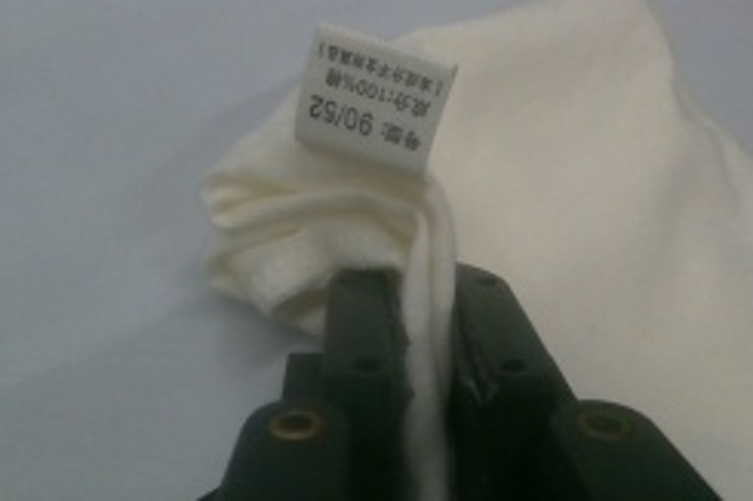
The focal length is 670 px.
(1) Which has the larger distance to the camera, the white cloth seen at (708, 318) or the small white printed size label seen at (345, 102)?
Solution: the white cloth
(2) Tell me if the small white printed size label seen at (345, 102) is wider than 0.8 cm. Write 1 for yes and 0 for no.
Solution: 1
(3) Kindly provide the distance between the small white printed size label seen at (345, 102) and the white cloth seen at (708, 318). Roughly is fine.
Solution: 0.07 m
